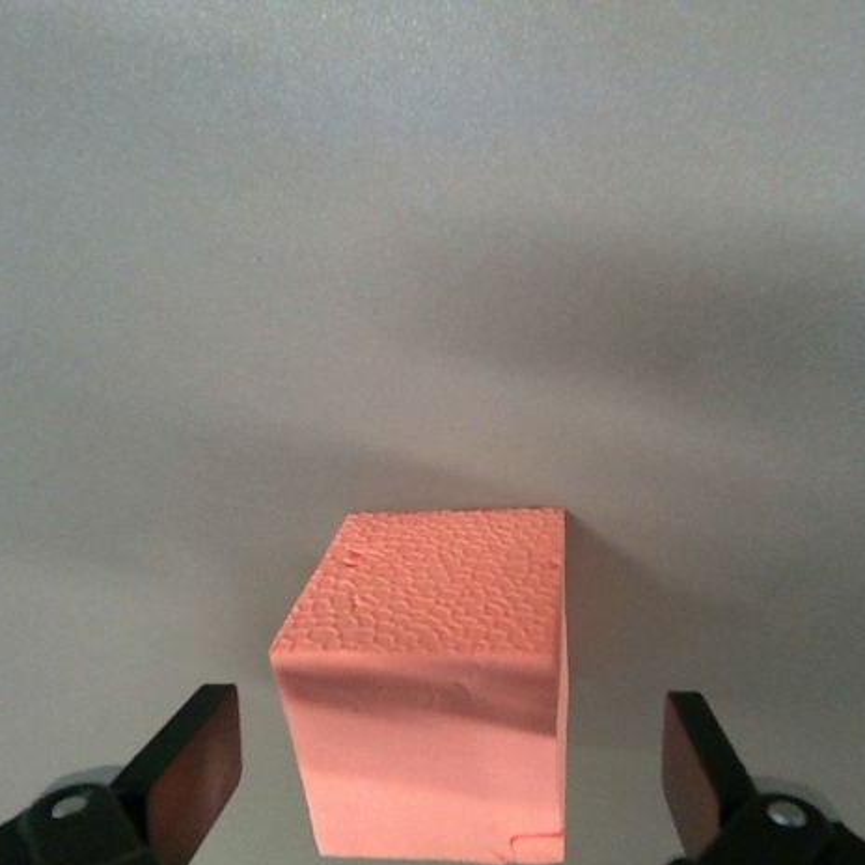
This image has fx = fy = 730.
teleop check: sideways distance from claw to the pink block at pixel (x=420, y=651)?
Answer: Left 0.005 m.
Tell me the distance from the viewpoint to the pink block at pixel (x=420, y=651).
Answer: 0.146 m.
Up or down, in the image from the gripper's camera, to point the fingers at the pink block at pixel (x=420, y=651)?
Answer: Up.
